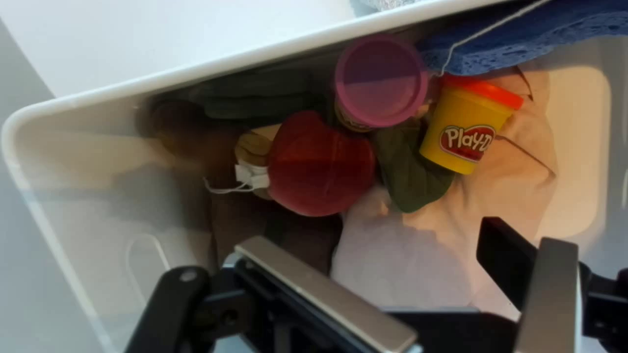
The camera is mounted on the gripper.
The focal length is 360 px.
So how far away from us is the spot at pixel x=196, y=244 in this picture? In inches, please. Format: JSON Answer: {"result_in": 12.2}
40 inches — is the spot at pixel x=7, y=290 closer than that to the camera? Format: JSON Answer: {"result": true}
From the camera's point of view, which is nearer: the spot at pixel x=590, y=93 or the spot at pixel x=256, y=292? Format: JSON Answer: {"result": "spot at pixel x=256, y=292"}
Is it the case that the spot at pixel x=474, y=70 lies farther from the camera than the spot at pixel x=554, y=144? Format: JSON Answer: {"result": false}
How far is it from the spot at pixel x=256, y=292 over to the spot at pixel x=196, y=244? In inches, please. Format: JSON Answer: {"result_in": 8.9}
How much distance separates the camera from the spot at pixel x=112, y=233? In inches, please. Format: JSON Answer: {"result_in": 9.2}
